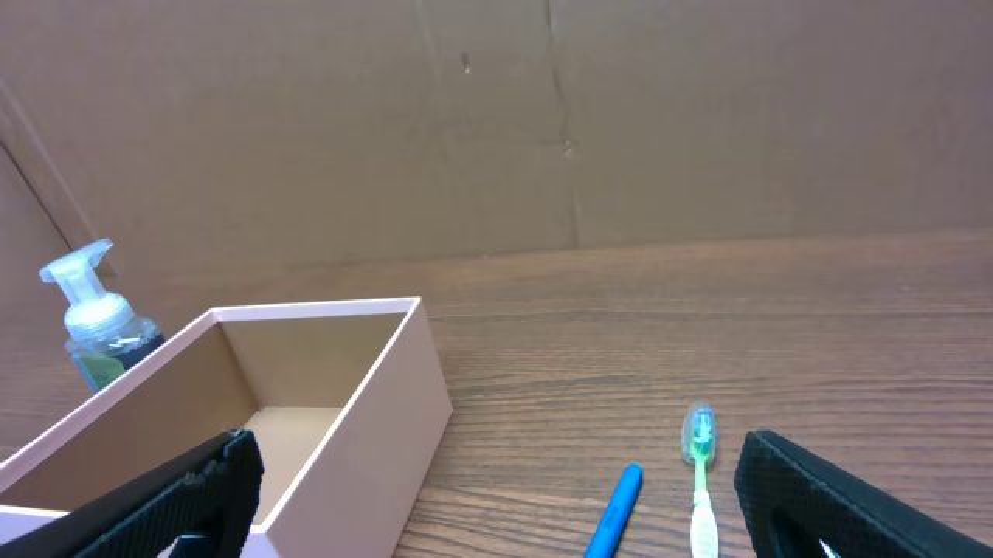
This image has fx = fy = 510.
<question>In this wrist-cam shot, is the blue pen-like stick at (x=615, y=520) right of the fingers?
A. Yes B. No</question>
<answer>A</answer>
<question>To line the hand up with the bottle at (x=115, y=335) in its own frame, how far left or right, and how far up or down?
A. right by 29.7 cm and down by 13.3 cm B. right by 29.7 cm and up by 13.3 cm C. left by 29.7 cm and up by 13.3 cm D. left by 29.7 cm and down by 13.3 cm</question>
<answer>D</answer>
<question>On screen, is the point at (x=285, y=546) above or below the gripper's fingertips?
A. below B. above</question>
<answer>A</answer>
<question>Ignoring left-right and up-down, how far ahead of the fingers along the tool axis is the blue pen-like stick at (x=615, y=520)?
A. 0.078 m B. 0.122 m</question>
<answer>B</answer>
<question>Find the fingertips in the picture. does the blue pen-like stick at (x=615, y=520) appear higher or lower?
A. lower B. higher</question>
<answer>A</answer>
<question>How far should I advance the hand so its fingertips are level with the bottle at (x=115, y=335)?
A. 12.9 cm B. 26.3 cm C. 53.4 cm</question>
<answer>B</answer>
